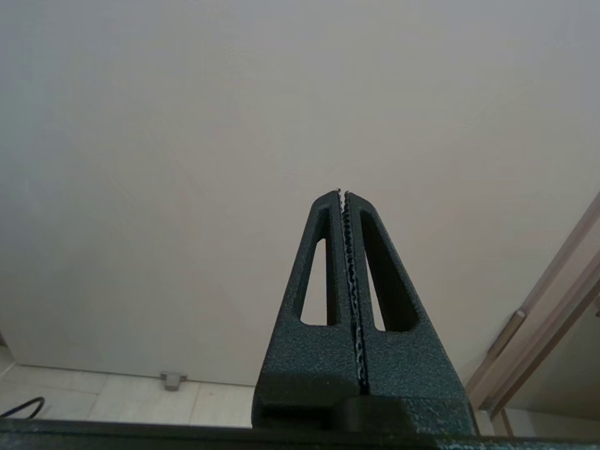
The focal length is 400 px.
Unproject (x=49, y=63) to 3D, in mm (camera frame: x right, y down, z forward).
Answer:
(-285, -183, 453)

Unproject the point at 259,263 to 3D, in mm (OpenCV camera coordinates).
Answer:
(-64, 60, 624)

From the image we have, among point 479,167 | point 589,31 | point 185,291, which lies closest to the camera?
point 589,31

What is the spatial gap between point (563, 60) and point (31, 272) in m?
0.81

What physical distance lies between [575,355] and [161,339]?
736 millimetres

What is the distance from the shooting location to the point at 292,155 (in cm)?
50.7

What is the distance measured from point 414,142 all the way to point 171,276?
1.397 feet

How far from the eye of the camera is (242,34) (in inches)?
16.67

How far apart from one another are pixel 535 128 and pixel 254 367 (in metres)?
0.64

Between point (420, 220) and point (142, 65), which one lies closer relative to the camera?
point (142, 65)

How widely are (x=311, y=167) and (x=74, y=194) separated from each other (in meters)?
0.34

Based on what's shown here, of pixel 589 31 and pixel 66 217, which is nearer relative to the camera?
pixel 589 31

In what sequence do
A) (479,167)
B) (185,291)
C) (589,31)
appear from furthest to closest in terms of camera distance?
(185,291) > (479,167) > (589,31)

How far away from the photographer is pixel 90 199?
0.57 m

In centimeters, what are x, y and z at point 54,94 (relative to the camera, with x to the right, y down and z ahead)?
(-29.3, -15.5, 47.6)

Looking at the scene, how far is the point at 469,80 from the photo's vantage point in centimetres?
43.8

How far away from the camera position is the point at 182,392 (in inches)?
32.53

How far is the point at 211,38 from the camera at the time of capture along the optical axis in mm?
428

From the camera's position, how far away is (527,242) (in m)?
0.57

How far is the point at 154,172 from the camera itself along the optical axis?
1.748 ft

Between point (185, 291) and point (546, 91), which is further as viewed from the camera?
point (185, 291)

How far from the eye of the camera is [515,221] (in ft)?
1.80

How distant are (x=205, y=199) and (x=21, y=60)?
10.25 inches
